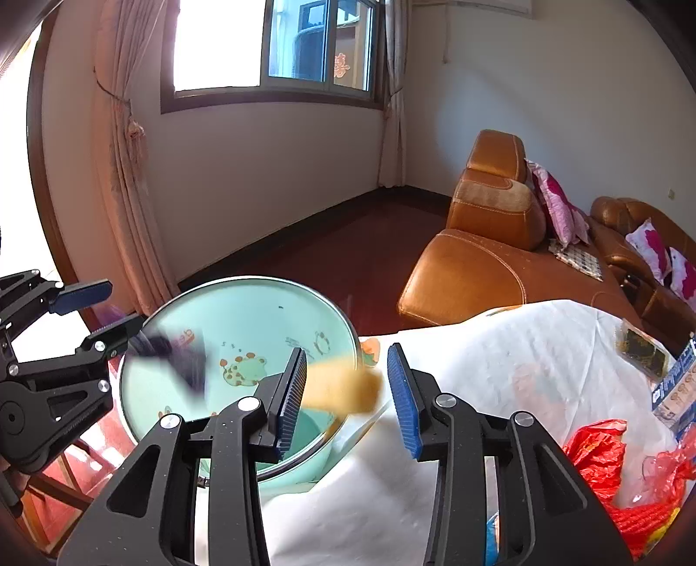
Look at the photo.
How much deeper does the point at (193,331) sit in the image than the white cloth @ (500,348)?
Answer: about 3.0 inches
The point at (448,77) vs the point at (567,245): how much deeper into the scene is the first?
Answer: about 29.4 inches
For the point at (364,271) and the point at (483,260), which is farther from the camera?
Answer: the point at (364,271)
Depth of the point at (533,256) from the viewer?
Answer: about 34.5 inches
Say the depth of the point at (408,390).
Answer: about 3.4 inches
